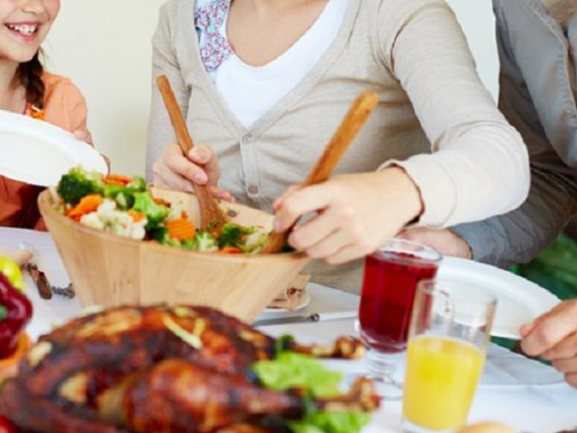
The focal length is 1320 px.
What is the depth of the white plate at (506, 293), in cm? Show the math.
Opposite edges: (442, 258), (547, 312)
Actual span ~ 16.2 cm
Apparent span = sqrt((547 - 442)**2 + (312 - 258)**2) = 118 px
Distance from the camera = focal length * actual span / apparent span = 1320 * 16.2 / 118 = 181.2 cm
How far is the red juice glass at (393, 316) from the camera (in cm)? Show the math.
Opposite edges: (423, 245), (378, 389)
Actual span ~ 17.6 cm
Apparent span = sqrt((423 - 378)**2 + (389 - 245)**2) = 151 px
Distance from the camera = focal length * actual span / apparent span = 1320 * 17.6 / 151 = 153.9 cm
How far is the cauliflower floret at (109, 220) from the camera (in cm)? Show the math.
Opposite edges: (82, 215), (146, 236)
Actual span ~ 7.8 cm
Apparent span = sqrt((146 - 82)**2 + (236 - 215)**2) = 67 px
Distance from the camera = focal length * actual span / apparent span = 1320 * 7.8 / 67 = 153.7 cm
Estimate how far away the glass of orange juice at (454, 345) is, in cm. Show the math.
Opposite edges: (459, 282), (434, 432)
Actual span ~ 15.7 cm
Apparent span = sqrt((459 - 434)**2 + (432 - 282)**2) = 152 px
Distance from the camera = focal length * actual span / apparent span = 1320 * 15.7 / 152 = 136.3 cm
